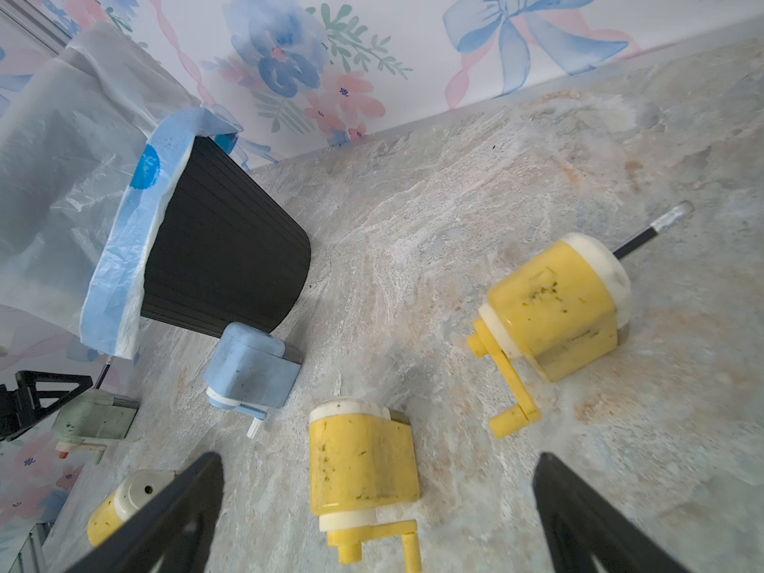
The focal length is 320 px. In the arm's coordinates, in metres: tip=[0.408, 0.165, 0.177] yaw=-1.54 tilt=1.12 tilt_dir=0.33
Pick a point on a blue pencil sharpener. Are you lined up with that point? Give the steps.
Blue pencil sharpener: at (255, 365)
Where the gripper would land if lowered vertically: (515, 492)
Error right in the picture ≈ -0.212 m
Error up in the picture ≈ 0.102 m
Picture right, in the arm's axes = (cos(yaw), sin(yaw)) = (cos(-1.54), sin(-1.54)) = (0.031, -1.000)
Picture up, in the arm's axes = (-sin(yaw), cos(yaw)) = (1.000, 0.031)
Move = error right · picture right + error up · picture up = -0.212 · (0.031, -1.000) + 0.102 · (1.000, 0.031) = (0.095, 0.215) m
Goal = tip + move = (0.408, 0.165) + (0.095, 0.215) = (0.503, 0.380) m
Length of the move = √(0.095² + 0.215²) = 0.235 m
Lined up (within 0.02 m)? 0.235 ≥ 0.02, so no
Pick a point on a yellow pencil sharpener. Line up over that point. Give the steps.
Yellow pencil sharpener: at (363, 458)
Where the gripper would land if lowered vertically: (515, 492)
Error right in the picture ≈ -0.072 m
Error up in the picture ≈ 0.015 m
Picture right, in the arm's axes = (cos(yaw), sin(yaw)) = (cos(-1.54), sin(-1.54)) = (0.031, -1.000)
Picture up, in the arm's axes = (-sin(yaw), cos(yaw)) = (1.000, 0.031)
Move = error right · picture right + error up · picture up = -0.072 · (0.031, -1.000) + 0.015 · (1.000, 0.031) = (0.013, 0.072) m
Goal = tip + move = (0.408, 0.165) + (0.013, 0.072) = (0.421, 0.237) m
Length of the move = √(0.013² + 0.072²) = 0.073 m
Lined up before moving (within 0.02 m)? 0.073 ≥ 0.02, so no
